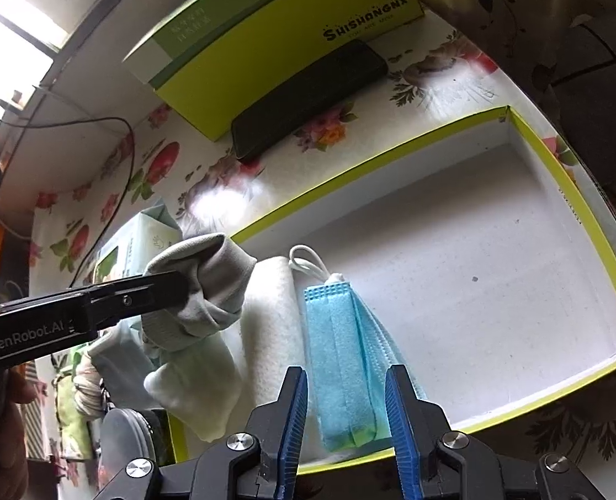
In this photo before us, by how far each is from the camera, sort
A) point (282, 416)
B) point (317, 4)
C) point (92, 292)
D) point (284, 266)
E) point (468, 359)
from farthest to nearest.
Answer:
point (317, 4), point (284, 266), point (468, 359), point (92, 292), point (282, 416)

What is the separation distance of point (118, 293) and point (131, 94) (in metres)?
0.467

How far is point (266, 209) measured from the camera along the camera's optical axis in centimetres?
27.5

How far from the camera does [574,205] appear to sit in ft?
0.433

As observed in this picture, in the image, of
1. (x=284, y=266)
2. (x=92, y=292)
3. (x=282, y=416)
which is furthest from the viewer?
(x=284, y=266)

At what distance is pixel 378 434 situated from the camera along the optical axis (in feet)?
0.461

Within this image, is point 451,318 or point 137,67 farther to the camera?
point 137,67

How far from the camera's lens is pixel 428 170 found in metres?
0.202

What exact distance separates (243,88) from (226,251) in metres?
0.220

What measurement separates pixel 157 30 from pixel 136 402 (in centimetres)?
32.9

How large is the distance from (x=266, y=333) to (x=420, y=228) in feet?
0.364

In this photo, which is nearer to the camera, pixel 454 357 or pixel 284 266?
pixel 454 357

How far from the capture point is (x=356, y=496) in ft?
0.513

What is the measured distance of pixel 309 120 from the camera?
0.963 ft

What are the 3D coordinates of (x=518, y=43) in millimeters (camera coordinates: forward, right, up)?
(282, 230, 249)

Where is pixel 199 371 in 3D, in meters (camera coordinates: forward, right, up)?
(0.195, -0.069, -0.074)

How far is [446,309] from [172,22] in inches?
12.71

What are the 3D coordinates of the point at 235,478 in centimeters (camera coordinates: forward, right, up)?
(6.4, -1.8, -5.2)

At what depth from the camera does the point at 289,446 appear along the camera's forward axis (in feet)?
0.255

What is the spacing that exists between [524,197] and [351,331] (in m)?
0.127

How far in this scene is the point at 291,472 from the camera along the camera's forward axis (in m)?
0.072

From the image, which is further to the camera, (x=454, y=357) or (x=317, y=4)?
(x=317, y=4)

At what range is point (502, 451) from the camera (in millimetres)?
128
